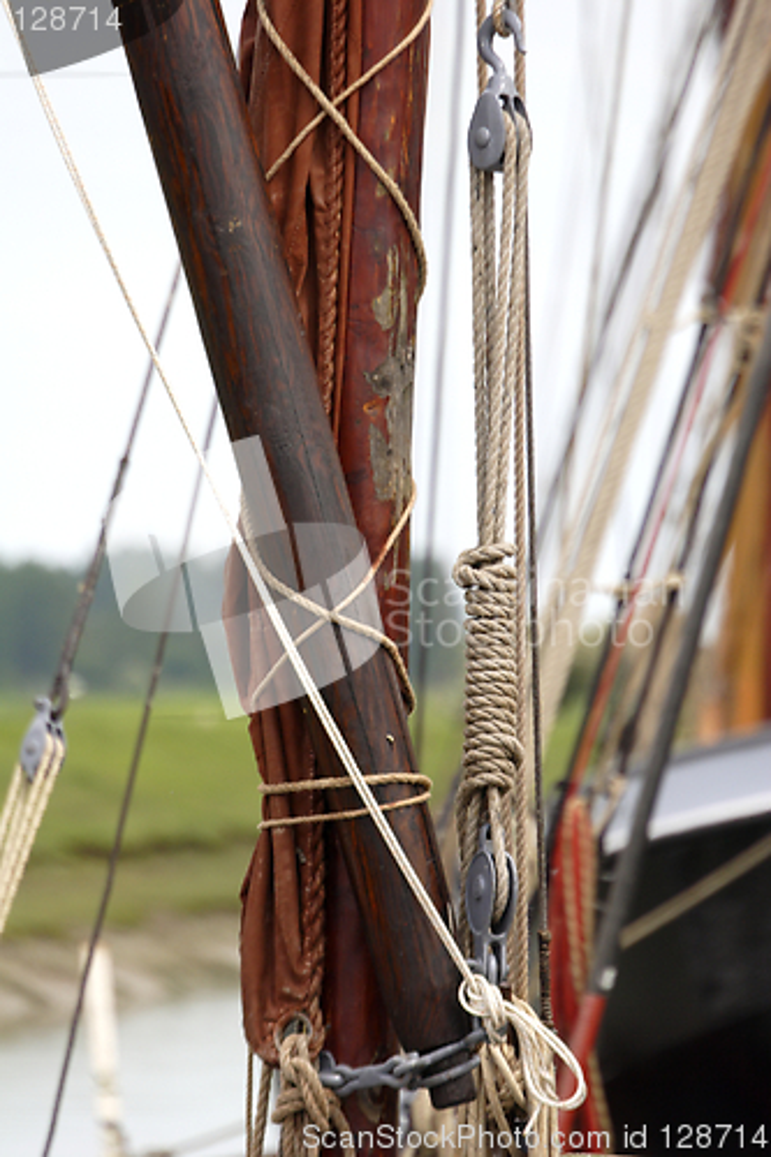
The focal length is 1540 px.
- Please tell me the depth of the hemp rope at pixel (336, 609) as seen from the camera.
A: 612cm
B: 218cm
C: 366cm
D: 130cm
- B
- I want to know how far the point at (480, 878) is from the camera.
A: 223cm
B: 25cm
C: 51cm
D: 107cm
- A
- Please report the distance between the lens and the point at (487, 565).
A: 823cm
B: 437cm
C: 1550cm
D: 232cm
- D
